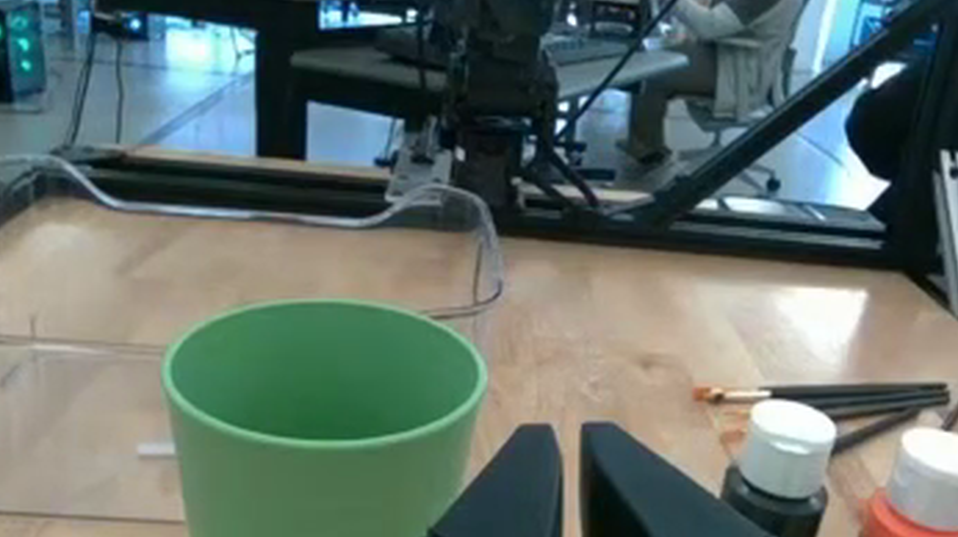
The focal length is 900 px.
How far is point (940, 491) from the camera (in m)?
0.270
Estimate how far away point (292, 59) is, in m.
1.145
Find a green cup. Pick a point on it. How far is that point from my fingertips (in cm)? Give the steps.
Where the fingertips would meet: at (561, 454), depth ~ 11.0 cm
Green cup: at (325, 388), depth ~ 27.6 cm
Ahead = object depth - fingertip depth = 27.6 - 11.0 = 16.6 cm
Right of the fingertips ~ -5.7 cm
Down from the fingertips ~ 0.9 cm
Distance = sqrt(ahead**2 + right**2 + down**2) = sqrt(16.6**2 + (-5.7)**2 + 0.9**2) = 17.6 cm
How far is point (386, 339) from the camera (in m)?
0.275
